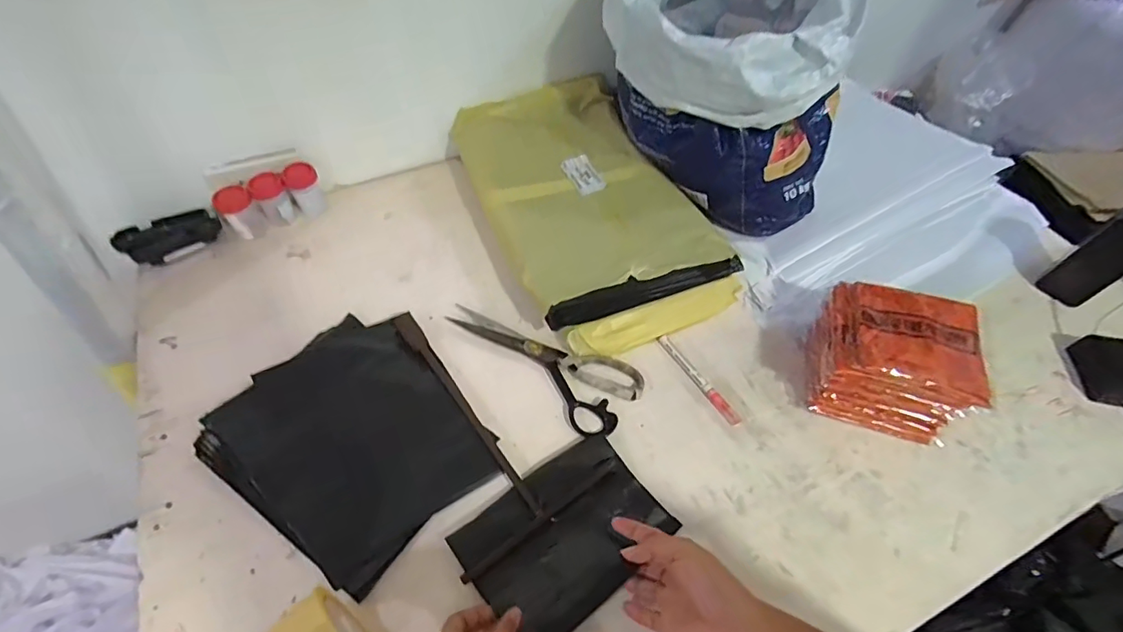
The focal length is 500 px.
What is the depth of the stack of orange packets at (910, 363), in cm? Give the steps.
Endpoints: (807, 364), (985, 365)
Actual size ≈ 19.8 cm
Apparent size = √((985 - 807)² + (365 - 364)²) = 178 px
Depth = focal length · actual size / apparent size = 500 · 19.8 / 178 = 55.6 cm
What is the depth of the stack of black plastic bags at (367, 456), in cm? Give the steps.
Endpoints: (255, 373), (409, 542)
Actual size ≈ 24.6 cm
Apparent size = √((409 - 255)² + (542 - 373)²) = 229 px
Depth = focal length · actual size / apparent size = 500 · 24.6 / 229 = 53.7 cm
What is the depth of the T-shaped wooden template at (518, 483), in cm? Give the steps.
Endpoints: (403, 313), (476, 580)
Actual size ≈ 30.9 cm
Apparent size = √((476 - 403)² + (580 - 313)²) = 277 px
Depth = focal length · actual size / apparent size = 500 · 30.9 / 277 = 55.8 cm
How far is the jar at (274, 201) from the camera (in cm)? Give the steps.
Endpoints: (261, 173), (286, 223)
Actual size ≈ 7.8 cm
Apparent size = √((286 - 261)² + (223 - 173)²) = 56 px
Depth = focal length · actual size / apparent size = 500 · 7.8 / 56 = 69.6 cm
